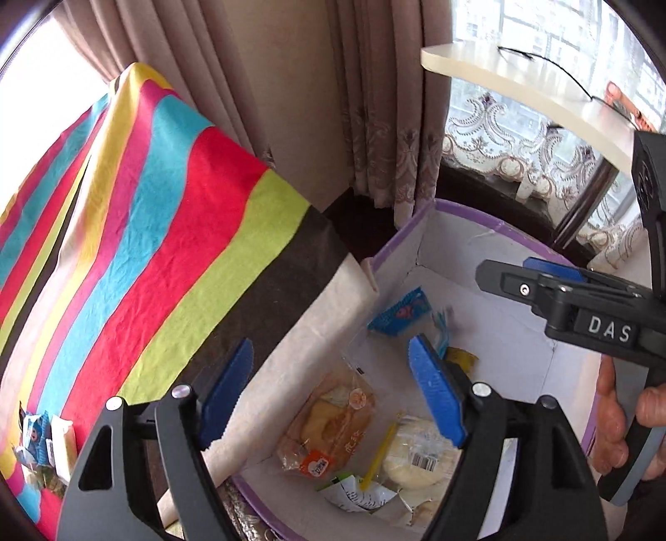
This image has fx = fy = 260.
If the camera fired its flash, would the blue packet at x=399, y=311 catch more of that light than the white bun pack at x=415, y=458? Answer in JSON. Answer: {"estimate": "no"}
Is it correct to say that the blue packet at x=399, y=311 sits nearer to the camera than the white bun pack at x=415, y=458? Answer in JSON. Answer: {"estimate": "no"}
